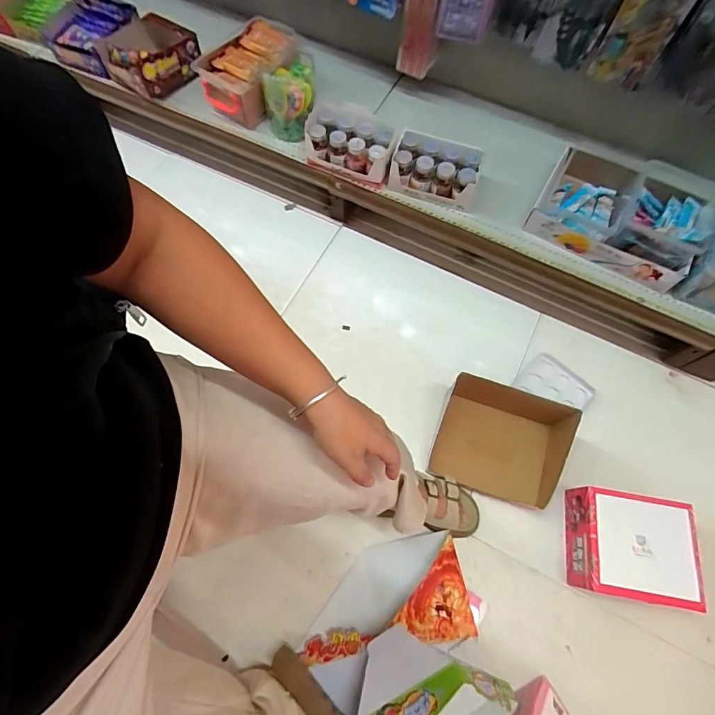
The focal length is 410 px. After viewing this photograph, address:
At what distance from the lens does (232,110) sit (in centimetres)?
103.5

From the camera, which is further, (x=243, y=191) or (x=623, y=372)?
(x=243, y=191)

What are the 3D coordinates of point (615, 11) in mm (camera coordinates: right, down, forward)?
(475, -639, 774)

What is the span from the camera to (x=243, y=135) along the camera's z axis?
3.467 ft

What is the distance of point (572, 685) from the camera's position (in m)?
0.780

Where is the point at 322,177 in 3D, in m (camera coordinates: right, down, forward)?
(-0.087, -0.439, 1.011)

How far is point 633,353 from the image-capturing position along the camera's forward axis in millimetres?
1059

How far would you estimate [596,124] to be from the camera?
1010 mm

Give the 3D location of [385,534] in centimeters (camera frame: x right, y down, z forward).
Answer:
(5.9, 37.6, 87.8)

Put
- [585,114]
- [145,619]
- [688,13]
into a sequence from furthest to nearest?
[585,114] > [688,13] > [145,619]

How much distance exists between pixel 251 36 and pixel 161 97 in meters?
0.280

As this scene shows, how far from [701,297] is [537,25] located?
65.5 centimetres

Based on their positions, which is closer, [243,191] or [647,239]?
[647,239]

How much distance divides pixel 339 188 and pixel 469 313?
466 millimetres

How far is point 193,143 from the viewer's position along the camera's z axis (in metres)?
1.188

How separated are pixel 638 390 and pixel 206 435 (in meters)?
1.027

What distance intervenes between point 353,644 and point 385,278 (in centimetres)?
86.4

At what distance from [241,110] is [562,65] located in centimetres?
74.6

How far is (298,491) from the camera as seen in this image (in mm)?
451

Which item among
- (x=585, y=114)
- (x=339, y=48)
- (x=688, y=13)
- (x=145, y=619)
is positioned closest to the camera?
(x=145, y=619)

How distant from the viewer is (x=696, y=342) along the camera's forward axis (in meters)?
0.914

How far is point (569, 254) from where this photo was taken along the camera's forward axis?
0.919 m

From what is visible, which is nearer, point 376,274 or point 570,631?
point 570,631
